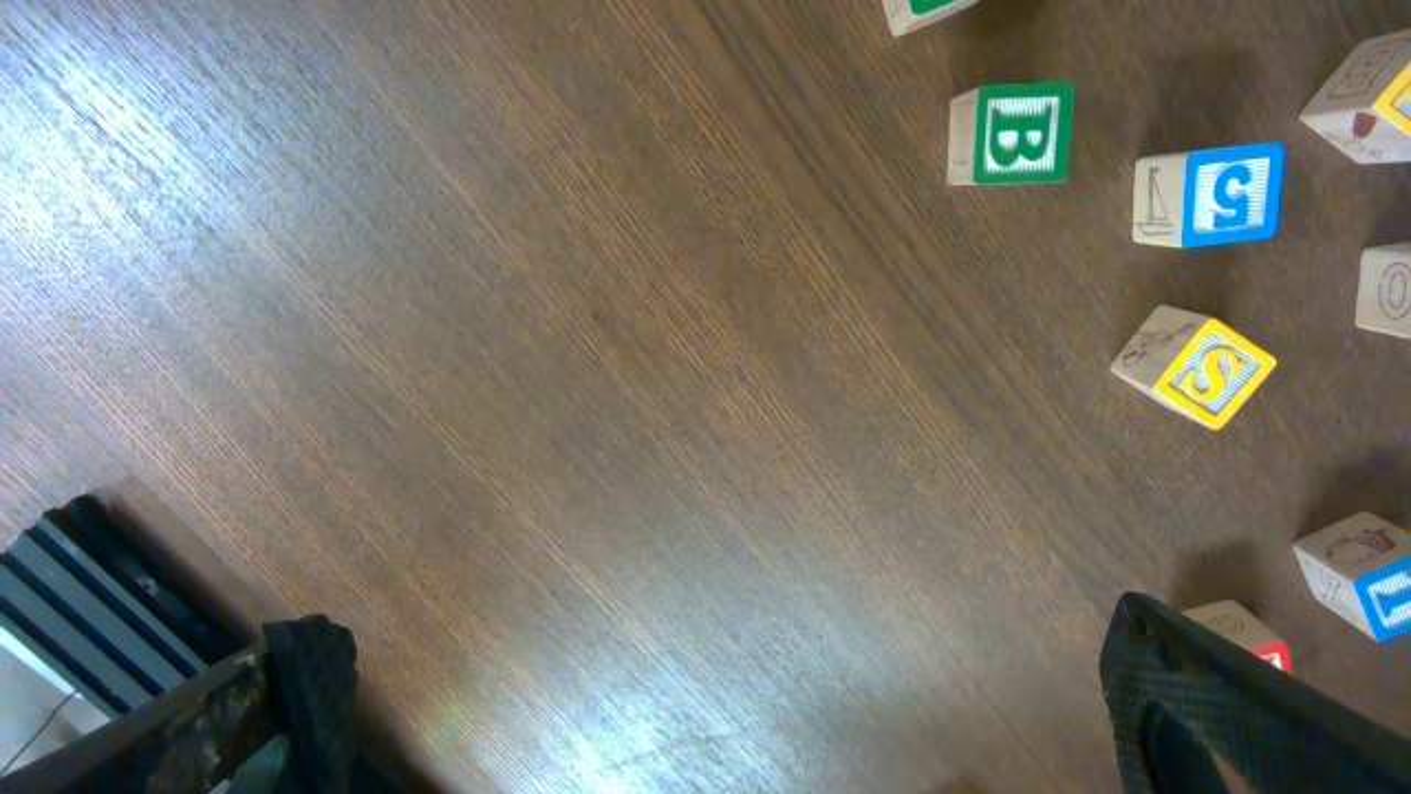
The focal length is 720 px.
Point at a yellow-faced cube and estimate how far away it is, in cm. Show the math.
Location: (1198, 367)
Edges: (1166, 406), (1220, 323)
Size in pixels = sqrt((1220 - 1166)^2 + (406 - 323)^2) = 99 px
True size: about 3.2 cm
Distance from the camera = focal length * true size / size in pixels = 720 * 3.2 / 99 = 23.3 cm
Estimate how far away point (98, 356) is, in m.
0.29
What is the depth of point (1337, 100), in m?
0.24
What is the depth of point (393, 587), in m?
0.32
